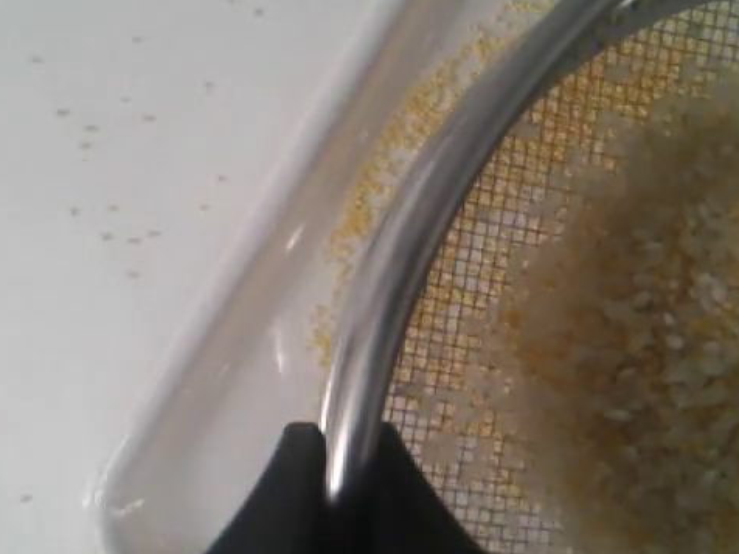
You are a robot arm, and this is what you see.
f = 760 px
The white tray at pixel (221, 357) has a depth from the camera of 20 centimeters.
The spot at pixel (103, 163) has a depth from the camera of 19 centimeters.
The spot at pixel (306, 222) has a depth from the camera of 20 centimeters.
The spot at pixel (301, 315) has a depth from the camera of 20 centimeters.
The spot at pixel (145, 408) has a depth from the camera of 19 centimeters.
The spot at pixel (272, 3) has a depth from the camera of 19 centimeters.
